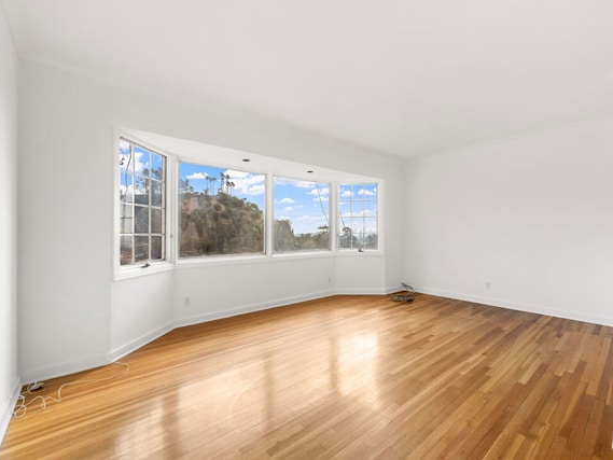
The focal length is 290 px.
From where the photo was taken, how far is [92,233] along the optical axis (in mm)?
2645

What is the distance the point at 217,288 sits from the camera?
13.2ft

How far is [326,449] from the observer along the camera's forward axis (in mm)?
1590

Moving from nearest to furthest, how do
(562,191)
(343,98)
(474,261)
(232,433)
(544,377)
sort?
1. (232,433)
2. (544,377)
3. (343,98)
4. (562,191)
5. (474,261)

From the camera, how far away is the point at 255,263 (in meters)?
4.37

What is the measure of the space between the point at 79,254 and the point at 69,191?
21.5 inches

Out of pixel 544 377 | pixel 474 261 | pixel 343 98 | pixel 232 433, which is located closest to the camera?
pixel 232 433

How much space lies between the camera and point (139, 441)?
172 cm

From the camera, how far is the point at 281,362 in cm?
268

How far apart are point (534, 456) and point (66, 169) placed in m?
3.83

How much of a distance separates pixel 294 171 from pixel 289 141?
2.51 feet

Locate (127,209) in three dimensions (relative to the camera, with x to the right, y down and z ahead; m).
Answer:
(-1.88, -0.22, 3.15)

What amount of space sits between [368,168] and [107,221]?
383cm

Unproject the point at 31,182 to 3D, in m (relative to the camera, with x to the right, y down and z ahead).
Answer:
(-2.18, -0.38, 2.41)

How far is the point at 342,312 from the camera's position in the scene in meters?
4.18

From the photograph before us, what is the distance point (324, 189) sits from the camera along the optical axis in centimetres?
542

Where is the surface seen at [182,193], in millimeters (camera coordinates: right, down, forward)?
(-1639, -491, 3937)

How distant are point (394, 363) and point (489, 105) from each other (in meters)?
2.91

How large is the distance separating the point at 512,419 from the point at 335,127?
3495mm

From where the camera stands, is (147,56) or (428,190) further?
(428,190)

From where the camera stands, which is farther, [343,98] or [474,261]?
[474,261]

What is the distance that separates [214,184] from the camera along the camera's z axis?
4230 mm
